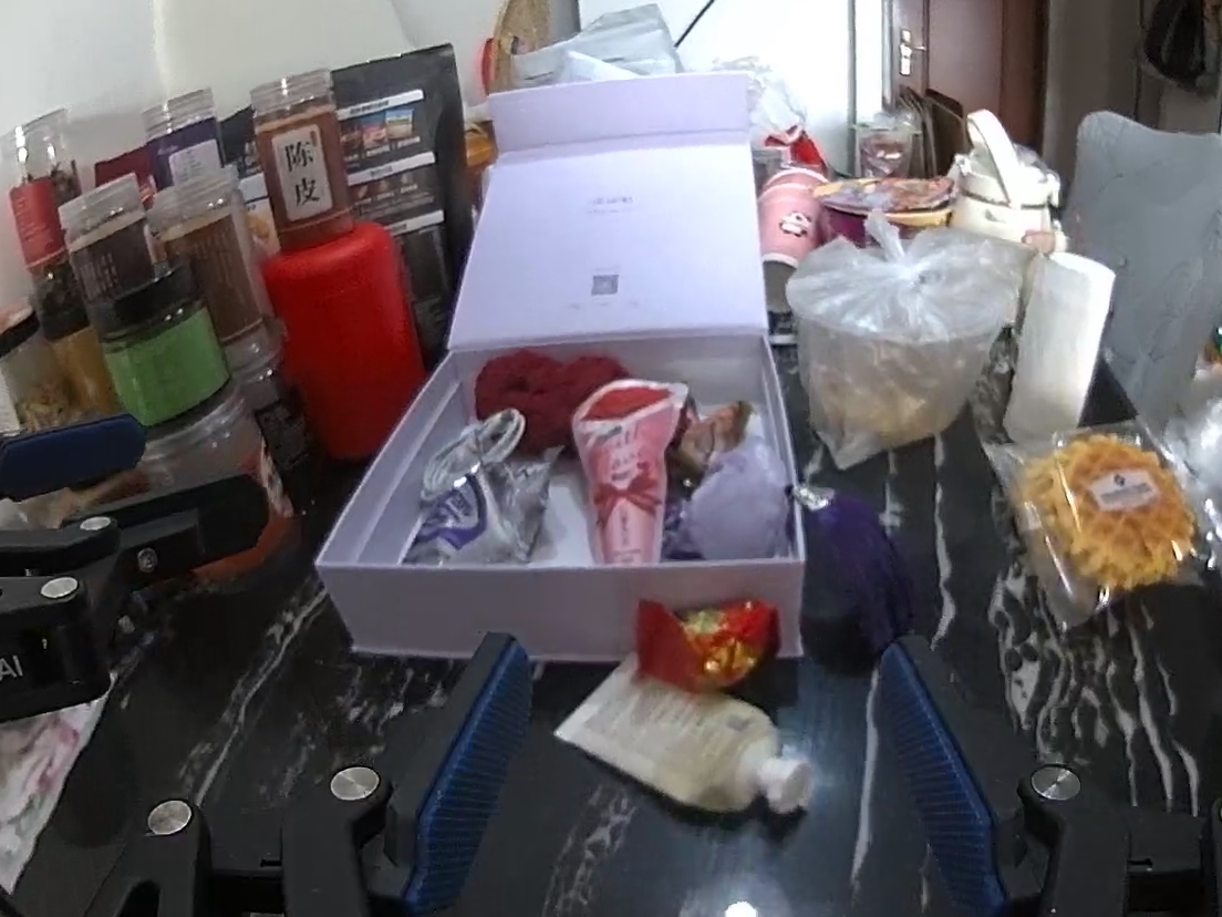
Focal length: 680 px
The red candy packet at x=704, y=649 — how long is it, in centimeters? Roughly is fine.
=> Maybe 6 centimeters.
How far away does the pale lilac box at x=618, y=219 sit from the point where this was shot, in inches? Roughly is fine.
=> Approximately 19 inches.
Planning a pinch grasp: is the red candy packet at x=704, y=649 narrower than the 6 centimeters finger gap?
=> yes
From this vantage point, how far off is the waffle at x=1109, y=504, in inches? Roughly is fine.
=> The waffle at x=1109, y=504 sits about 12 inches away.
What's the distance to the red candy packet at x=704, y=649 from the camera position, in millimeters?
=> 254 millimeters, roughly.
